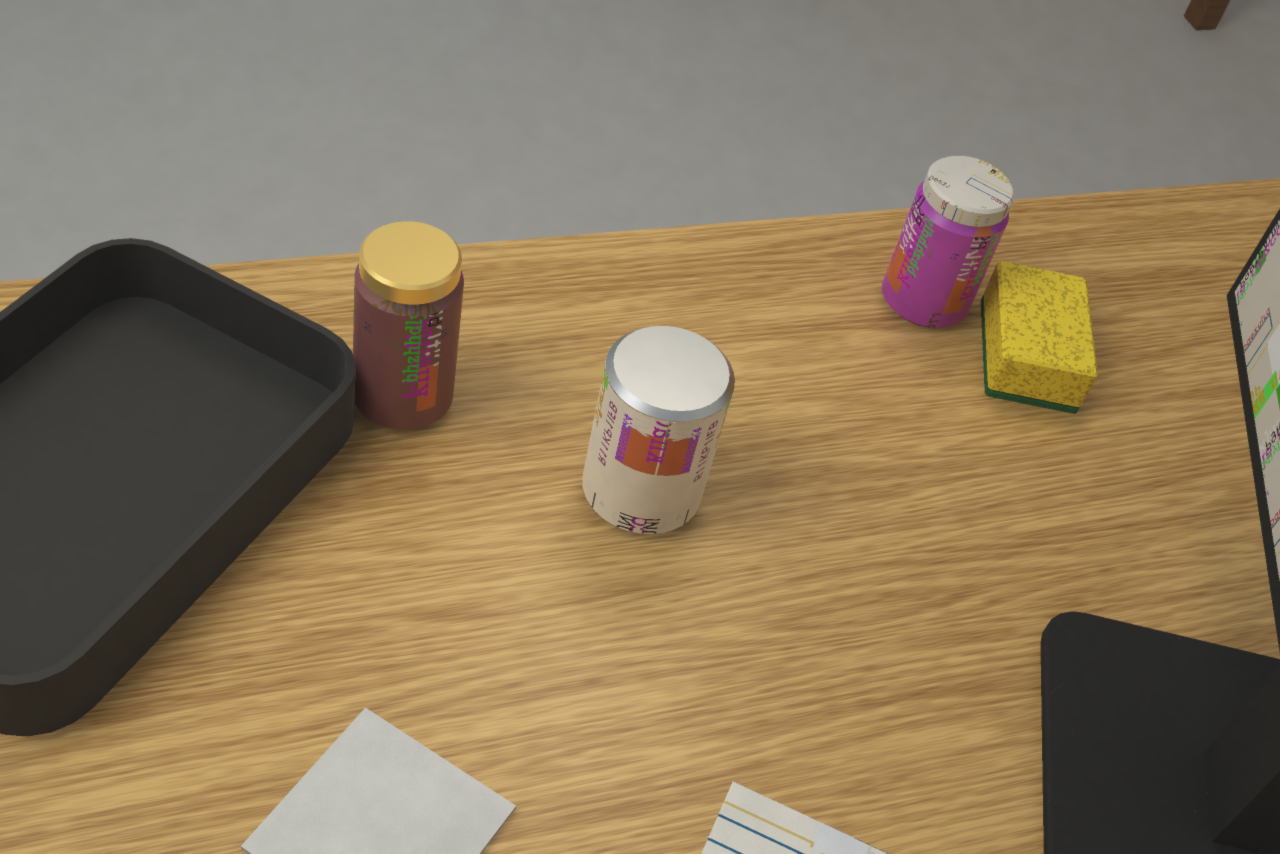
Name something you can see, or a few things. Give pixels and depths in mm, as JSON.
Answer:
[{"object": "jar", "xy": [948, 241], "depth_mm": 998}, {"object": "tile", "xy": [382, 801], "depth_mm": 752}]

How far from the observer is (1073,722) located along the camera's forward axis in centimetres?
84.3

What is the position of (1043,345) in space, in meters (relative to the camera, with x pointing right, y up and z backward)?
(0.272, 0.055, -1.008)

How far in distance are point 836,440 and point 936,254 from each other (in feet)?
0.487

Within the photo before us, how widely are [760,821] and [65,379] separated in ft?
1.608

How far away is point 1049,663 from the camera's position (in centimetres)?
86.8

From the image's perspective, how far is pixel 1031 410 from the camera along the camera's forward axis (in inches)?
40.22

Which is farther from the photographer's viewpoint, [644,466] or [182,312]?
[182,312]

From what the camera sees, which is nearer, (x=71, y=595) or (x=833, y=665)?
(x=71, y=595)

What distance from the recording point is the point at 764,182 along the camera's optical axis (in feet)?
7.203

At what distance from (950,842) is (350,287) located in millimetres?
518

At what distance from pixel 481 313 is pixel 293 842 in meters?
0.393

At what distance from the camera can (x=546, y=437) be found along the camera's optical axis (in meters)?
0.936

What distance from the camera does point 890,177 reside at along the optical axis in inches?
88.67

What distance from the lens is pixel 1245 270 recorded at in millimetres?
924

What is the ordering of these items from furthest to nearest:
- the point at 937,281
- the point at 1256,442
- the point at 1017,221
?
the point at 1017,221
the point at 937,281
the point at 1256,442

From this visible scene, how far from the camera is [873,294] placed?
1076mm

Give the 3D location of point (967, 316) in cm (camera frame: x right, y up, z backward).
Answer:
(23.6, 8.0, -107.7)
